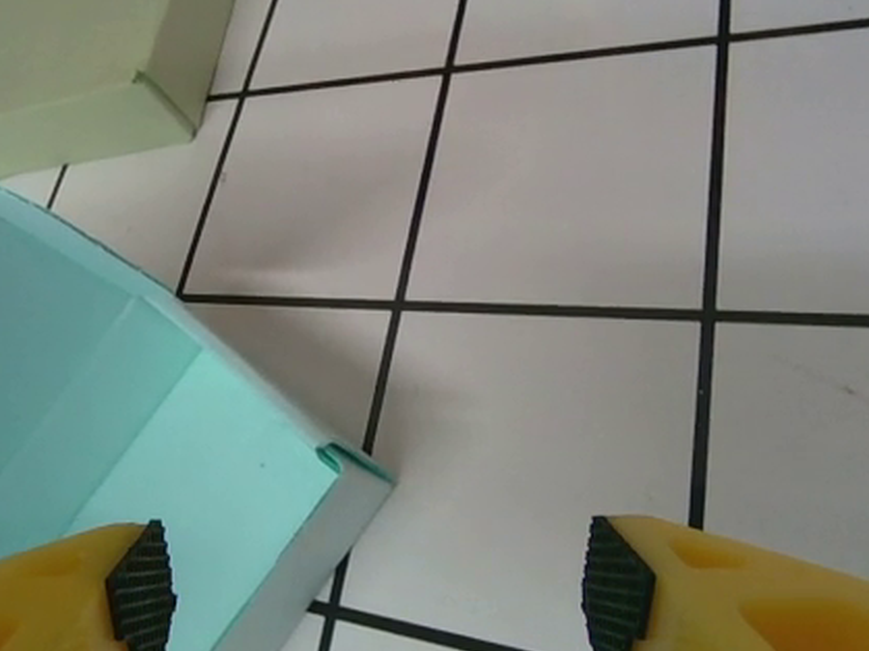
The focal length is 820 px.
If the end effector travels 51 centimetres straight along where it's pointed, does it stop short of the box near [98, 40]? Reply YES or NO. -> NO
